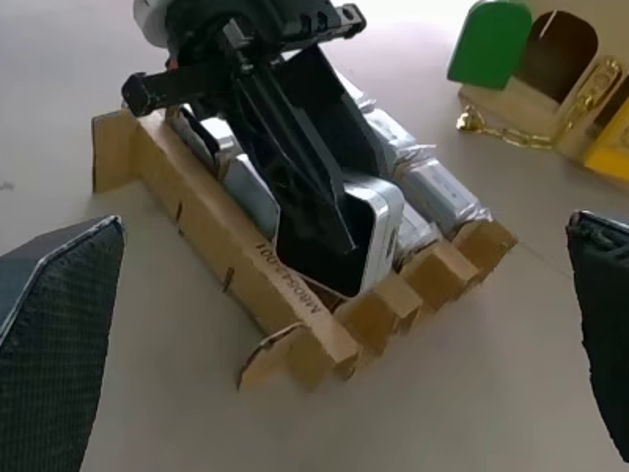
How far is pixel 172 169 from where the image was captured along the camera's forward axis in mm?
328

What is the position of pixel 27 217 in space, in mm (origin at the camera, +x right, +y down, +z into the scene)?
(-153, -10, 322)

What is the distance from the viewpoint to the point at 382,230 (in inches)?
10.41

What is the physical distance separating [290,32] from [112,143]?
0.141 meters

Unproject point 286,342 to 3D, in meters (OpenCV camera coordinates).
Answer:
(-0.013, 0.048, 0.288)

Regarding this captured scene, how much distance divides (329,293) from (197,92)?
0.122m

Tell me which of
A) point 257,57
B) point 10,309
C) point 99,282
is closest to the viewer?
point 10,309

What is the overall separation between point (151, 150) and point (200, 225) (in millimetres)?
50

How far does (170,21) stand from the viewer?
0.236 metres

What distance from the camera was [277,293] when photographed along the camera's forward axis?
29.3 cm

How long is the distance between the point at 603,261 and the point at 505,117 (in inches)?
16.38

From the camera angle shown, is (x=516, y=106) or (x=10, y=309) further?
(x=516, y=106)

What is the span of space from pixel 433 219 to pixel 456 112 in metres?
0.171

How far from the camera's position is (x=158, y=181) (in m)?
0.340

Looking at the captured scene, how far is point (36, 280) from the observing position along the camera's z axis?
71mm

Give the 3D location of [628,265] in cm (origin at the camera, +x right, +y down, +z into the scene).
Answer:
(4.1, 0.4, 8.4)

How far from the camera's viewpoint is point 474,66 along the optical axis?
459 millimetres

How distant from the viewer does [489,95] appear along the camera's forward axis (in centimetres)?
47.9

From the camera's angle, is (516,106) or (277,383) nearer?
(277,383)

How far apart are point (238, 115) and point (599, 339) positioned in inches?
7.02

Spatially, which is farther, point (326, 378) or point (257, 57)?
point (326, 378)

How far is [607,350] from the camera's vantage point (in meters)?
0.089

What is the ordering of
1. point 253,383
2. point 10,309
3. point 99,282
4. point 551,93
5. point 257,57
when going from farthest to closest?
point 551,93 → point 253,383 → point 257,57 → point 99,282 → point 10,309
